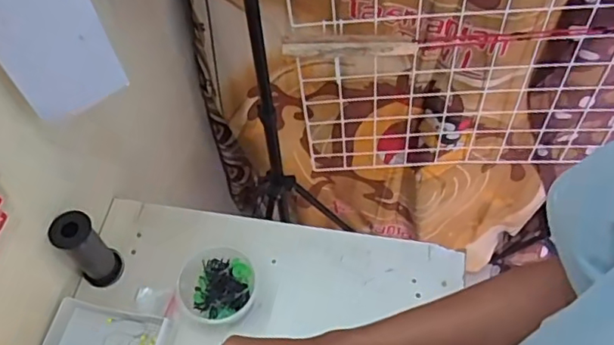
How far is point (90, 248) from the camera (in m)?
0.702
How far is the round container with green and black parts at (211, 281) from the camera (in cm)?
72.1
